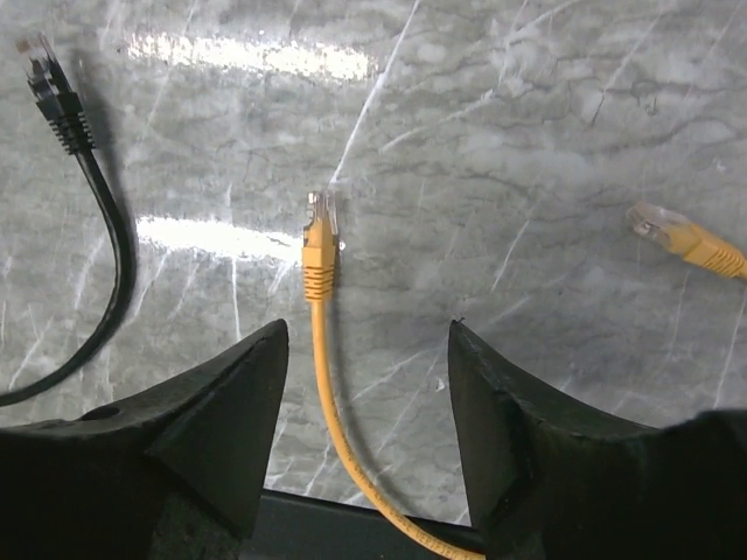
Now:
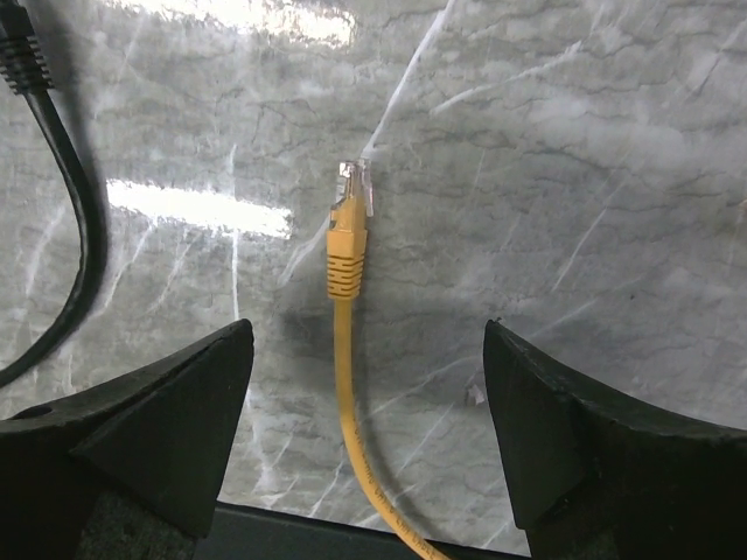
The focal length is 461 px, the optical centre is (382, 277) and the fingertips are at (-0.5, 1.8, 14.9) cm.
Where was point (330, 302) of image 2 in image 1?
[309, 305]
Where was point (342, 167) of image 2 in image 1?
[310, 196]
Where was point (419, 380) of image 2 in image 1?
[388, 371]
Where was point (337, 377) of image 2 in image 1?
[318, 370]
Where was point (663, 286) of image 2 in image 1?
[585, 283]
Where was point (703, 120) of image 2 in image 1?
[598, 145]
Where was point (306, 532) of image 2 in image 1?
[303, 510]
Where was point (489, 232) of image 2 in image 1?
[434, 244]
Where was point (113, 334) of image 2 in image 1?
[141, 338]
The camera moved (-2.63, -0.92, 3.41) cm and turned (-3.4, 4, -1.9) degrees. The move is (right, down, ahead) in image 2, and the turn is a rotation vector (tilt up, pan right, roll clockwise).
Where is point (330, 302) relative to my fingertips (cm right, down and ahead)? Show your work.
In image 1: (309, 305)
Lens distortion: small
Without the rotation = (309, 305) rotated by (3.4, -4, 1.9) degrees = (275, 275)
Disparity in x = 275 - 330 = -55 px
Pixels from centre = 275 - 382 = -107 px
Depth = (focal length * move right - pixels from centre * move ahead) / disparity = (461 * (-2.63) - (-107) * 3.41) / (-55) = (-1212.43 - (-364.87)) / (-55) = -847.56 / (-55) = 15.4 cm
Right of the camera = (x - centre x) * depth / focal length = (330 - 382) * 15.4 / 461 = -1.7 cm
Down from the camera = (y - centre y) * depth / focal length = (302 - 277) * 15.4 / 461 = 0.8 cm
Offset = (right, down, depth) - fingertips = (-1.7, 0.8, 15.4) - (-0.5, 1.8, 14.9) = (-1.2, -1.0, 0.5) cm
Between the fingers? maybe
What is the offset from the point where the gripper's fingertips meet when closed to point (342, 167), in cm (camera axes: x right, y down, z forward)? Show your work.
In image 1: (310, 196)
Lens distortion: small
Without the rotation = (310, 196) rotated by (3.4, -4, 1.9) degrees = (279, 163)
Disparity in x = 279 - 342 = -63 px
Pixels from centre = 279 - 382 = -103 px
Depth = (focal length * move right - pixels from centre * move ahead) / disparity = (461 * (-2.63) - (-103) * 3.41) / (-63) = (-1212.43 - (-351.23)) / (-63) = -861.2 / (-63) = 13.7 cm
Right of the camera = (x - centre x) * depth / focal length = (342 - 382) * 13.7 / 461 = -1.2 cm
Down from the camera = (y - centre y) * depth / focal length = (167 - 277) * 13.7 / 461 = -3.3 cm
Offset = (right, down, depth) - fingertips = (-1.2, -3.3, 13.7) - (-0.5, 1.8, 14.9) = (-0.7, -5.1, -1.2) cm
Between the fingers? no
